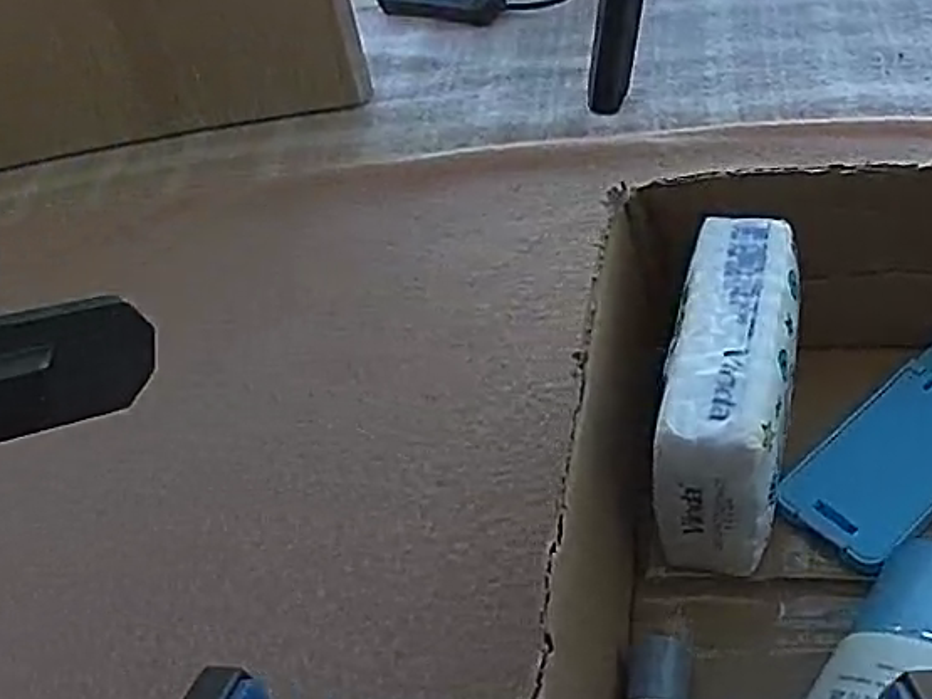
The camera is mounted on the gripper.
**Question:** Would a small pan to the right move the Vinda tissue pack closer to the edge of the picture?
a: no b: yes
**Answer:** a

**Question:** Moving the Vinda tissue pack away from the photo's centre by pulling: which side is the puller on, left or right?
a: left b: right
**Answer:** b

